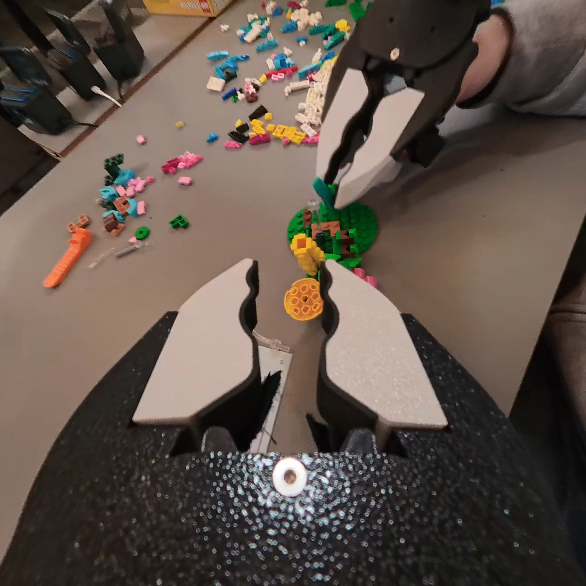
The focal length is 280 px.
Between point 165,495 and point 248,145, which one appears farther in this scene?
point 248,145

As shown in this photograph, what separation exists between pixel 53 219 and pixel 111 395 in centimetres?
39.3

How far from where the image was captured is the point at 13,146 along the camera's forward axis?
1.369 feet

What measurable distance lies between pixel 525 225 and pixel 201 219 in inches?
11.39

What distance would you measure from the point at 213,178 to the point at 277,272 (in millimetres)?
151

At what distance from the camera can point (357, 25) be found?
0.646 ft

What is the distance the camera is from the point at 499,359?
0.620 feet

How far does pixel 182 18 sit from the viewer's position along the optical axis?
0.506 meters

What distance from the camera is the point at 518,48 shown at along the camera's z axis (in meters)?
0.204

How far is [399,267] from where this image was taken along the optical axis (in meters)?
0.228

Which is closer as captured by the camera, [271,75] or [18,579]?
[18,579]

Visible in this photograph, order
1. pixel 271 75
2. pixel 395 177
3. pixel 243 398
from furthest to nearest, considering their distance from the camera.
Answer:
pixel 271 75
pixel 395 177
pixel 243 398

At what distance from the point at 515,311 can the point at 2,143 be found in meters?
0.680

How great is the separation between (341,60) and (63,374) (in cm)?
35.0

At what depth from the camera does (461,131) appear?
0.888 ft

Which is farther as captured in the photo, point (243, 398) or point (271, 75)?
point (271, 75)

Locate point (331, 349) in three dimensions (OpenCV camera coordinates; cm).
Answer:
(1.1, 1.6, 8.1)

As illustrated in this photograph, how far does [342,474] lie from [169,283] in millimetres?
254

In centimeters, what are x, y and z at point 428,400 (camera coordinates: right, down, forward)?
(3.2, 2.5, 6.9)

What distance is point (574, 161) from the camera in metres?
0.234

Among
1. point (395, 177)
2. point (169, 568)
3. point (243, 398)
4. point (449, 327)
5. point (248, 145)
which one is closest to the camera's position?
point (169, 568)

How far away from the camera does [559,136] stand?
9.71 inches

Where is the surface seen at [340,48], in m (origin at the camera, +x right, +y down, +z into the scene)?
(0.063, -0.331, 0.366)
